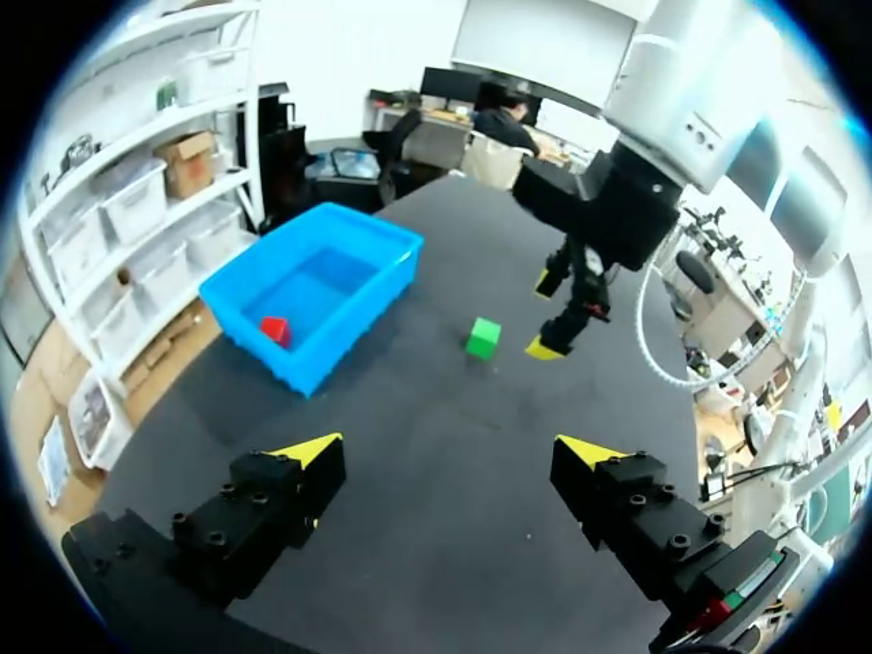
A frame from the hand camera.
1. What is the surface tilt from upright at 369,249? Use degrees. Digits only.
0
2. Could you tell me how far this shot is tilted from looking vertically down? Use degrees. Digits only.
43
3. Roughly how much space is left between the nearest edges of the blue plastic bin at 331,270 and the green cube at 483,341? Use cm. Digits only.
9
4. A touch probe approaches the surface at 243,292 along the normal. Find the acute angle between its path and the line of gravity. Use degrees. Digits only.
85
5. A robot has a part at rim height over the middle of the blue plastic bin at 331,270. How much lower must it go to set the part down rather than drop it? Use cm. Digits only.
7
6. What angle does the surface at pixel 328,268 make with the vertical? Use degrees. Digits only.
89
